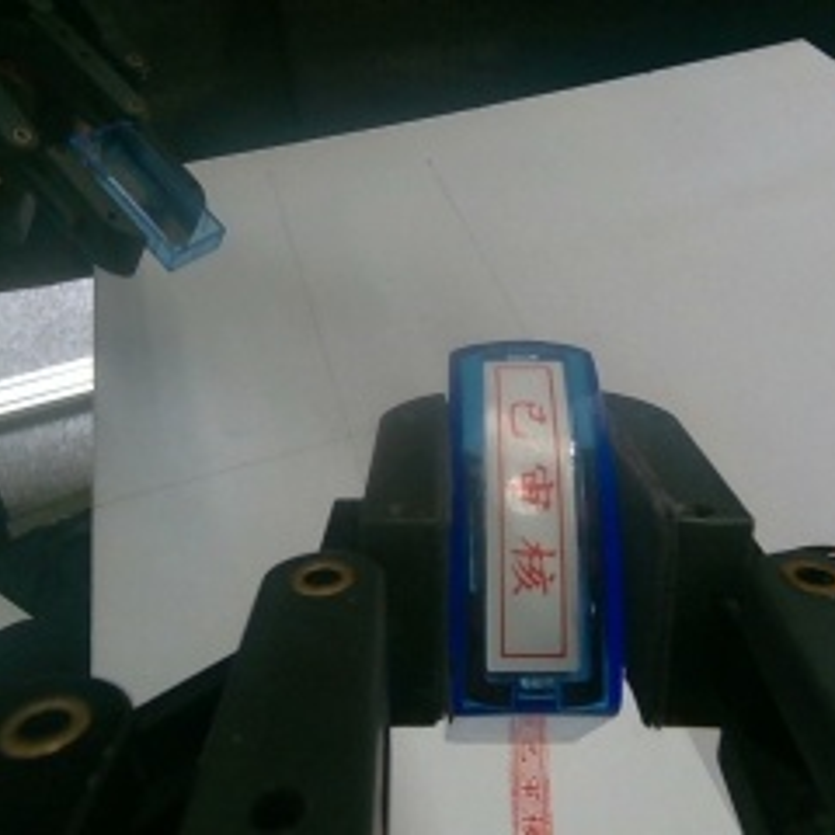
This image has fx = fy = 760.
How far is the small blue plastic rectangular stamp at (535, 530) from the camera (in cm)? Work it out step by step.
Physical size: about 4.6 cm
Edge pixels: (533, 342), (537, 711)
Apparent size = sqrt((537 - 533)^2 + (711 - 342)^2) = 369 px
Depth = focal length * physical size / apparent size = 760 * 4.6 / 369 = 9.5 cm
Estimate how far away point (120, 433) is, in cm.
33.0
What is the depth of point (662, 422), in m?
0.095
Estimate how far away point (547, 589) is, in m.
0.086
